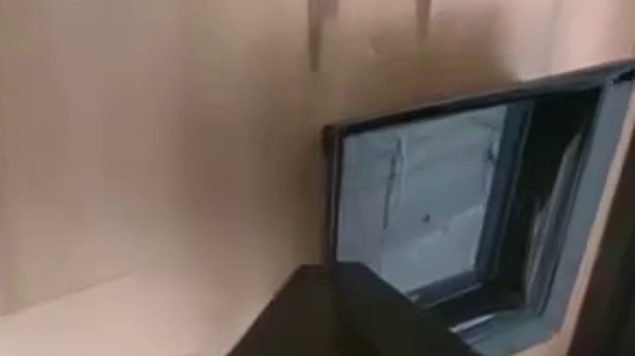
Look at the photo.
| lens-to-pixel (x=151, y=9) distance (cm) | 8.9 |
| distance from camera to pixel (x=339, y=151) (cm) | 11.4 |
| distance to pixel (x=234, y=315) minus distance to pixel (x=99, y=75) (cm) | 3.5 |
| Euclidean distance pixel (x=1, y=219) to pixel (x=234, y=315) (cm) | 4.7 |
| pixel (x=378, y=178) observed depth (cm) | 12.3 |
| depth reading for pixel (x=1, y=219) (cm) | 9.2 |
